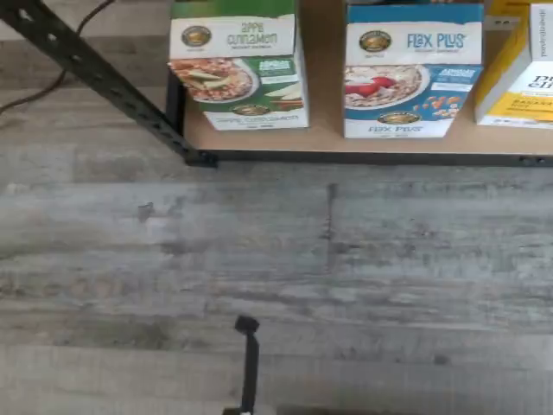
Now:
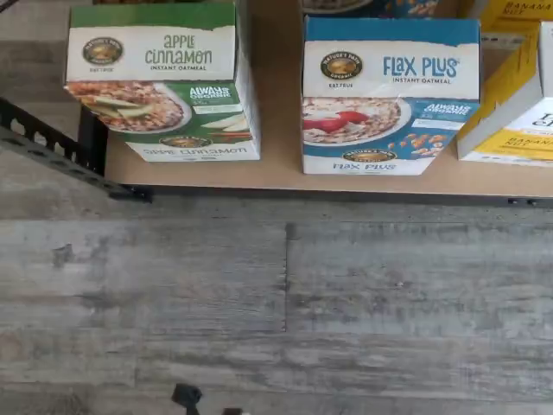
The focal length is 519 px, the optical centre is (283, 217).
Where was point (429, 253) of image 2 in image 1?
[452, 208]
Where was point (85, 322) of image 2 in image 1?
[164, 266]
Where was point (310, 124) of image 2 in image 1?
[350, 89]
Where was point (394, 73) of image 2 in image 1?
[415, 45]
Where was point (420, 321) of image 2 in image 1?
[444, 265]
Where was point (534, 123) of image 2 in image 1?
[529, 85]
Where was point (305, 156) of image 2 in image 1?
[346, 120]
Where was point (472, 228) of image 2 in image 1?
[490, 186]
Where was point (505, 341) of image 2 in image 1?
[517, 281]
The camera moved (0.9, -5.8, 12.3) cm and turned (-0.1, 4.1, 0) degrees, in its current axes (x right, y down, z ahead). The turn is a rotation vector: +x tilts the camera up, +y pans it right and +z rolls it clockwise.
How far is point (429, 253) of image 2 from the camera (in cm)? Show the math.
Match in image 1: (452, 208)
Lens distortion: small
Without the rotation = (452, 208) rotated by (0.1, -4.1, 0) degrees = (412, 207)
Shift in y = 207 - 253 = -46 px
Pixels from centre = 207 - 217 = -10 px
Depth = (focal length * move down - pixels from centre * move ahead) / shift = (519 * (-5.8) - (-10) * 12.3) / (-46) = (-3010.2 - (-123)) / (-46) = -2887.2 / (-46) = 62.8 cm
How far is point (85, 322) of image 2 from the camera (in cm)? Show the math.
Match in image 1: (164, 266)
Lens distortion: small
Without the rotation = (164, 266) rotated by (0.1, -4.1, 0) degrees = (124, 266)
Shift in y = 266 - 322 = -56 px
Pixels from centre = 266 - 217 = 49 px
Depth = (focal length * move down - pixels from centre * move ahead) / shift = (519 * (-5.8) - 49 * 12.3) / (-56) = (-3010.2 - 602.7) / (-56) = -3612.9 / (-56) = 64.5 cm
